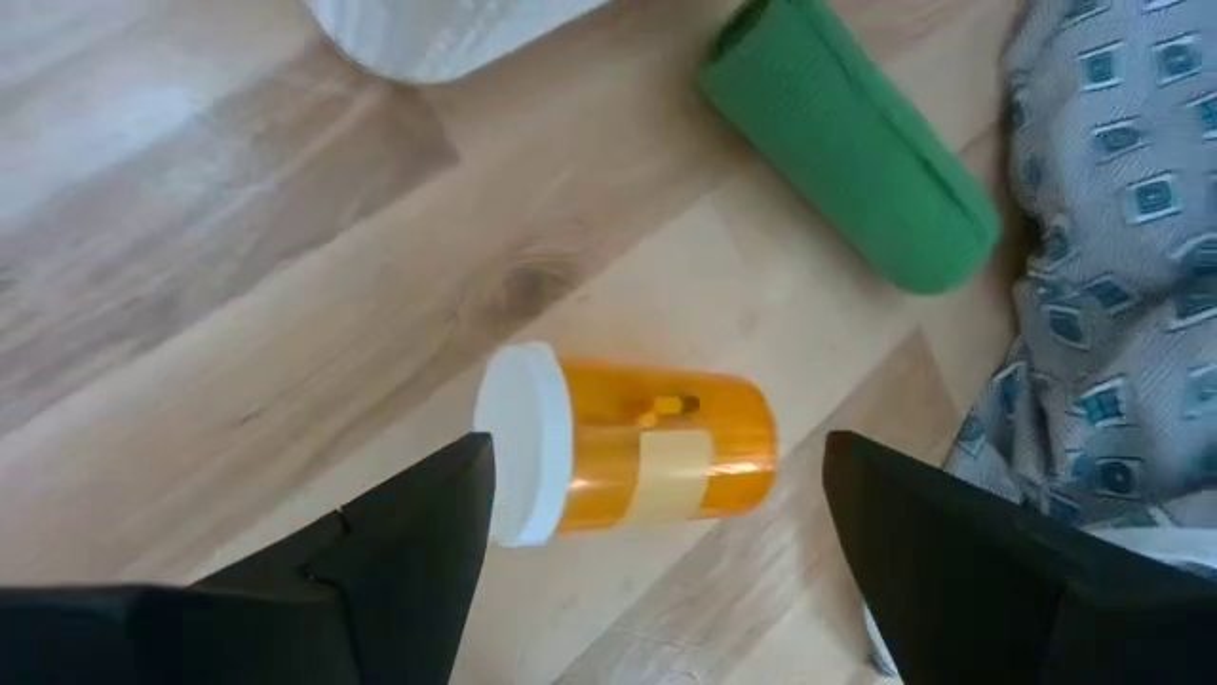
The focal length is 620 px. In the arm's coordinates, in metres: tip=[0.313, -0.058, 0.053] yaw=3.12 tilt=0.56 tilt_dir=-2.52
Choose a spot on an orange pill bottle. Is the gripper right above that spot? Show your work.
Orange pill bottle: at (628, 451)
Where the gripper would land: (606, 435)
Error right in the image ≈ 0.005 m
Error up in the image ≈ -0.004 m
Image right, in the arm's axes = (cos(yaw), sin(yaw)) = (cos(3.12), sin(3.12)) = (-1.000, 0.022)
Image up, in the arm's axes = (-sin(yaw), cos(yaw)) = (-0.022, -1.000)
Move = error right * image right + error up * image up = 0.005 * (-1.000, 0.022) + (-0.004) * (-0.022, -1.000) = (-0.005, 0.004) m
Goal = tip + move = (0.313, -0.058) + (-0.005, 0.004) = (0.308, -0.054) m
Length of the move = sqrt((-0.005)^2 + 0.004^2) = 0.006 m
Lined up (within 0.02 m)? 0.006 < 0.02, so yes
